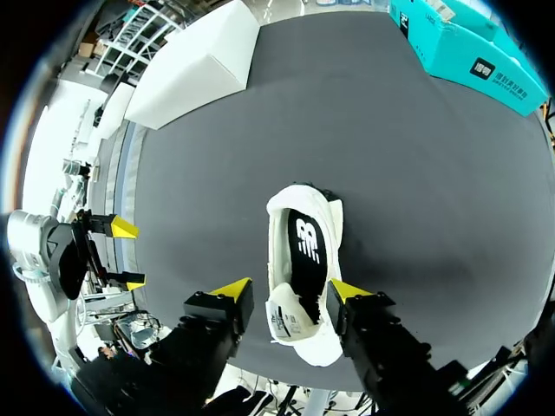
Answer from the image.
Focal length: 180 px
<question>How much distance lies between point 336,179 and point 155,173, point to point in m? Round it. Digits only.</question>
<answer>0.51</answer>
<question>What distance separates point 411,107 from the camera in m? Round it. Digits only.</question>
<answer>0.22</answer>
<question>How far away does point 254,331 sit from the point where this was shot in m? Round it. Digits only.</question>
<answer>0.31</answer>
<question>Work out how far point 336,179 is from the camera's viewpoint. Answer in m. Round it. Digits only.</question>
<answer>0.27</answer>
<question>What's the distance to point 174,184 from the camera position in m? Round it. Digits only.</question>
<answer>0.39</answer>
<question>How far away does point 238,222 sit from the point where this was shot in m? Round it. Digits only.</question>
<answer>0.32</answer>
